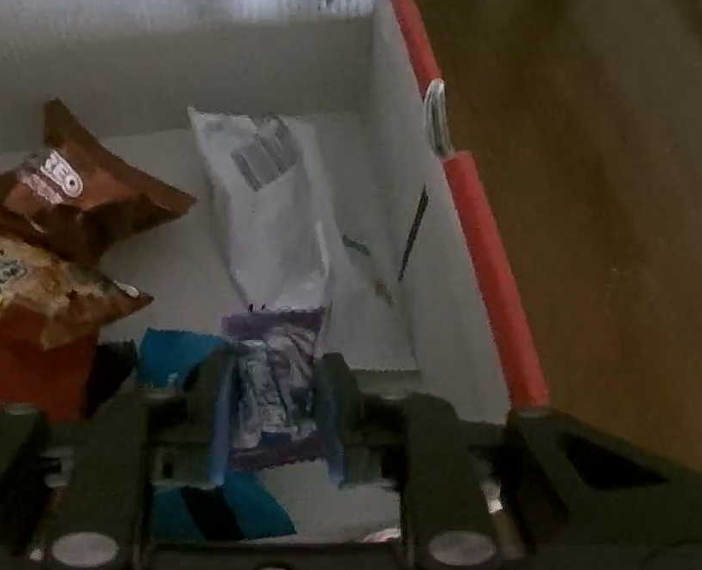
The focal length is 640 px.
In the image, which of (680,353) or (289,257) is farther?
(680,353)

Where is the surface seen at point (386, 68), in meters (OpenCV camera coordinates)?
(0.015, -0.085, 0.243)

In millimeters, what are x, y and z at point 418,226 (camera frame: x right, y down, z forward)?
(24, -21, 228)

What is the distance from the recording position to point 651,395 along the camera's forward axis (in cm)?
103.4

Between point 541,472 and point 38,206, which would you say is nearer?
point 541,472

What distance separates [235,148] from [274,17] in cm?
5.9

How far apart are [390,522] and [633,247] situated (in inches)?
43.13

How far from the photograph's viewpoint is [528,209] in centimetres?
119.5

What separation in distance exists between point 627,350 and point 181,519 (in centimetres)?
103.7

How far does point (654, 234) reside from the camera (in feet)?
3.897

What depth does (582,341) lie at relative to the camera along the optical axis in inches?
42.39

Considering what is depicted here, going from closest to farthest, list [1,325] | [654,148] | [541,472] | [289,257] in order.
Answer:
[541,472] → [1,325] → [289,257] → [654,148]

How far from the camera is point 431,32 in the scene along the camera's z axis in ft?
4.618

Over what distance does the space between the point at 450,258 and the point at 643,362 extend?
101.7 cm

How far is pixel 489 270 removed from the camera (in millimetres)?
165

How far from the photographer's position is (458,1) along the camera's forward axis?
1.471 m

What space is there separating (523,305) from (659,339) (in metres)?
0.279

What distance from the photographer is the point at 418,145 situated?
212 mm

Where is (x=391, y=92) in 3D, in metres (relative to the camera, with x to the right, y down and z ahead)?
(0.017, -0.074, 0.238)

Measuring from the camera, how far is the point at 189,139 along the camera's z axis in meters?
0.302

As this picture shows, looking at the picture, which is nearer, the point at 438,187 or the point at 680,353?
the point at 438,187

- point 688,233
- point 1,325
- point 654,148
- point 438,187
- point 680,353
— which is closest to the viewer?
point 1,325

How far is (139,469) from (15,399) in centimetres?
12.6
